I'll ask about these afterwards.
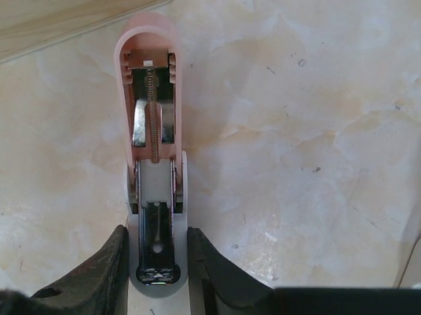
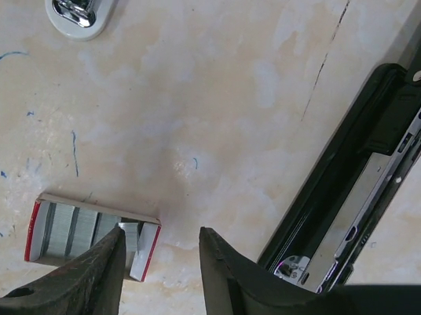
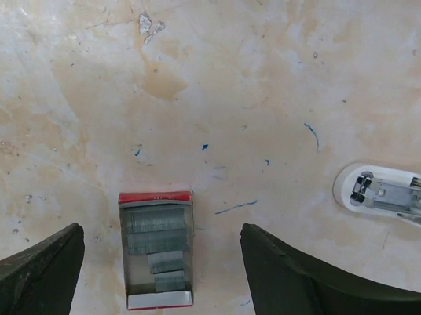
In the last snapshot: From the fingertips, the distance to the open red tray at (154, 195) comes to 0.021 meters.
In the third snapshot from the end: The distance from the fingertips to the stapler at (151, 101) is 0.062 meters.
